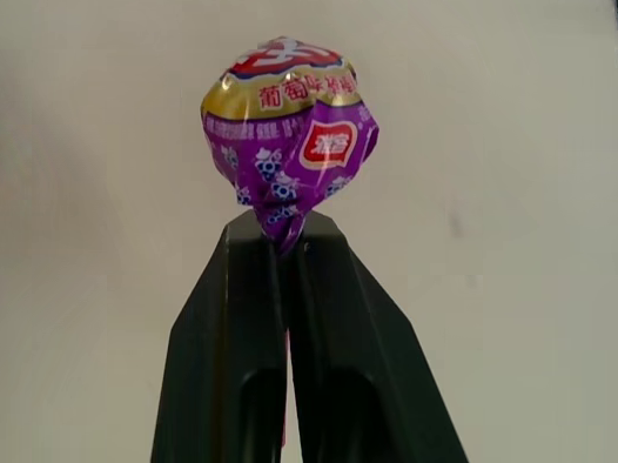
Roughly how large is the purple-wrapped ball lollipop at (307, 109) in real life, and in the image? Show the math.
Physical size ≈ 3.1 cm
Endpoints: (232, 185), (351, 66)
Apparent size = √((351 − 232)² + (185 − 66)²) = 168 px
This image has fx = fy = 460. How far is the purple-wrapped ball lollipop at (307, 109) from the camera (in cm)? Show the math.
Depth = focal length × physical size ÷ apparent size = 460 × 3.1 ÷ 168 = 8.5 cm
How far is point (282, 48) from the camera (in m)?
0.090
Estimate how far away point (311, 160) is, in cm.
7.7
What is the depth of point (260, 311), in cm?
6.6
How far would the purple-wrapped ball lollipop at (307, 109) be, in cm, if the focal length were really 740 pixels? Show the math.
Depth = focal length × physical size ÷ apparent size = 740 × 3.1 ÷ 168 = 13.7 cm
